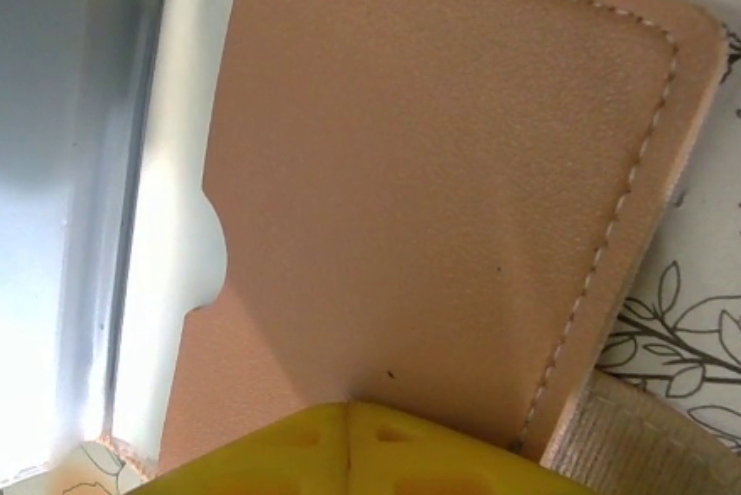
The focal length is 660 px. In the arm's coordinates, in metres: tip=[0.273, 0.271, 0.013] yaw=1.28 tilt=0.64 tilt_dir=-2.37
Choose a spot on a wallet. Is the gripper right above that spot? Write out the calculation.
Wallet: at (449, 132)
Where the gripper would land: (363, 423)
Gap right in the picture ≈ 0.016 m
Gap up in the picture ≈ 0.043 m
Picture right, in the arm's axes = (cos(yaw), sin(yaw)) = (cos(1.28), sin(1.28)) = (0.287, 0.958)
Picture up, in the arm's axes = (-sin(yaw), cos(yaw)) = (-0.958, 0.287)
Move = gap right × picture right + gap up × picture up = 0.016 × (0.287, 0.958) + 0.043 × (-0.958, 0.287) = (-0.037, 0.028) m
Target = tip + move = (0.273, 0.271) + (-0.037, 0.028) = (0.236, 0.299) m
Distance to move = √((-0.037)² + 0.028²) = 0.046 m
Lined up (within 0.02 m)? 0.046 ≥ 0.02, so no
